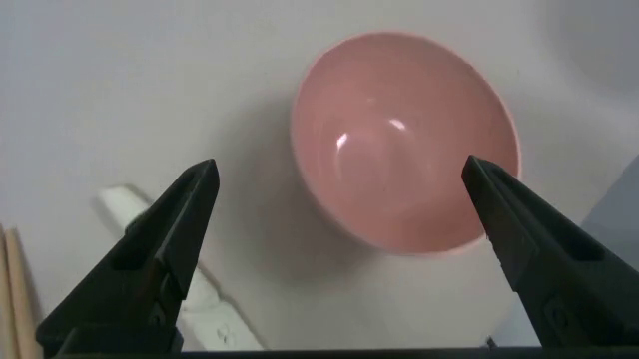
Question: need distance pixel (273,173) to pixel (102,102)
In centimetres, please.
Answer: About 13.2 cm.

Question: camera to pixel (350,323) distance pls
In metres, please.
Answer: About 0.223 m.

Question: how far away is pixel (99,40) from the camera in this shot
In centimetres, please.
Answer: About 24.4 cm.

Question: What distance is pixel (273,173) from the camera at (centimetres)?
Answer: About 24.2 cm.

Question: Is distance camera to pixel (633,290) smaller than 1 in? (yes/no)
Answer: No.

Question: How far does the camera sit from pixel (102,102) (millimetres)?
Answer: About 232 mm.

